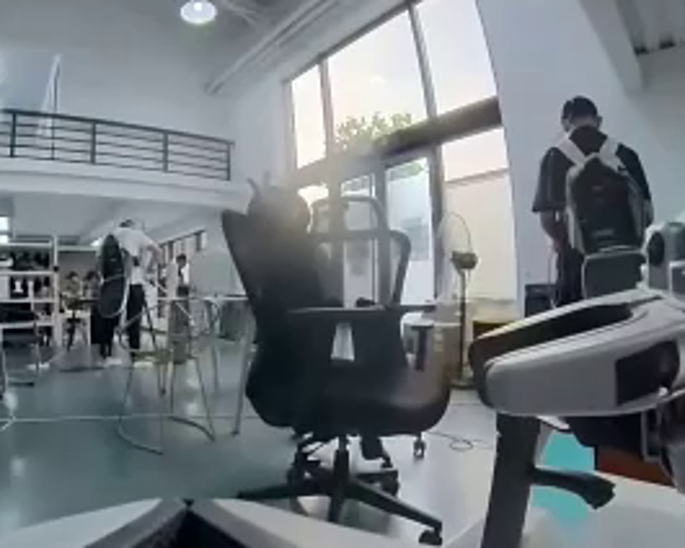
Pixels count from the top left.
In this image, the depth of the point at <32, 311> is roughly 4.08 metres.
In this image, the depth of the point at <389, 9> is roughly 4.84 metres.
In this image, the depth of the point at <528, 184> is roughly 3.66 metres.
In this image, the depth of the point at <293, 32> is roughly 5.28 metres.
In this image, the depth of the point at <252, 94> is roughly 6.55 metres.
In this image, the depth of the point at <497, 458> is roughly 0.38 metres.
